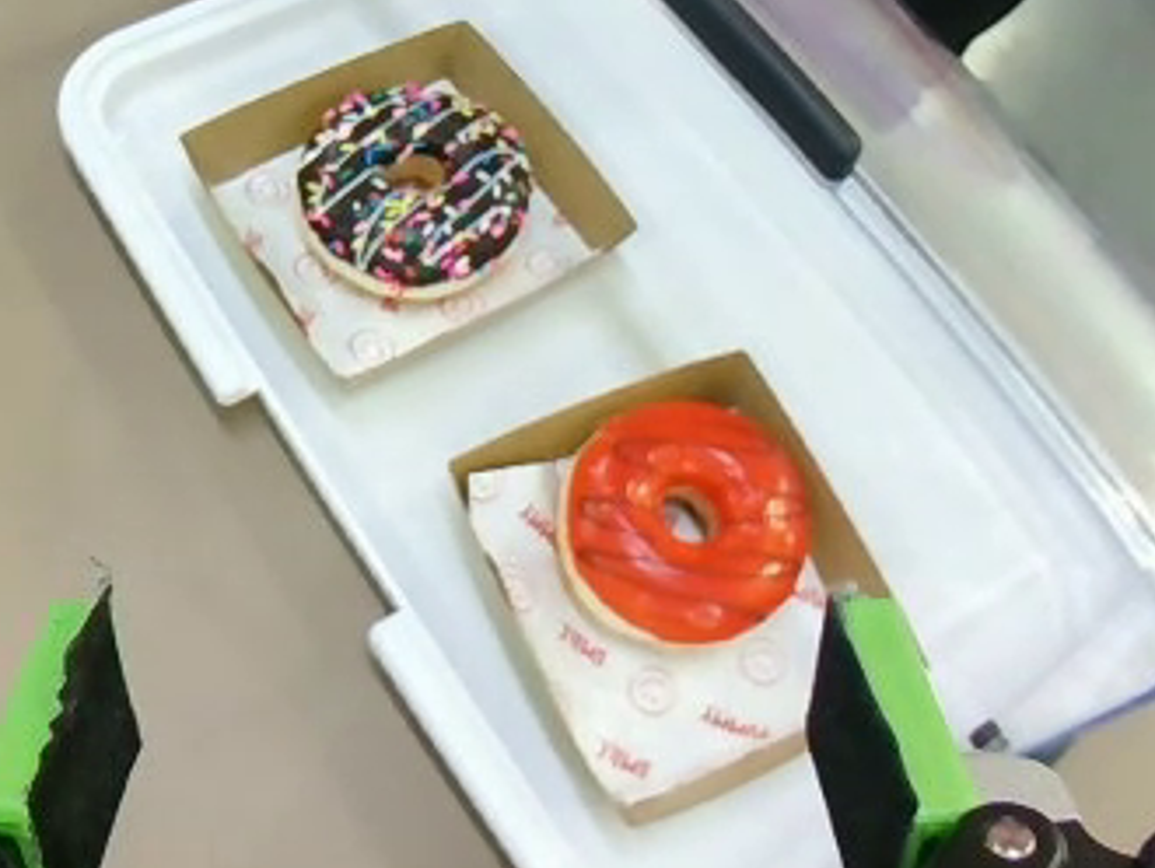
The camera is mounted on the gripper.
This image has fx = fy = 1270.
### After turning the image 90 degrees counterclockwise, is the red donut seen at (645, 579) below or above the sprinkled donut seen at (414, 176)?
Above

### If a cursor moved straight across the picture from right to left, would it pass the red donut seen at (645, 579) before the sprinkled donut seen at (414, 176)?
Yes

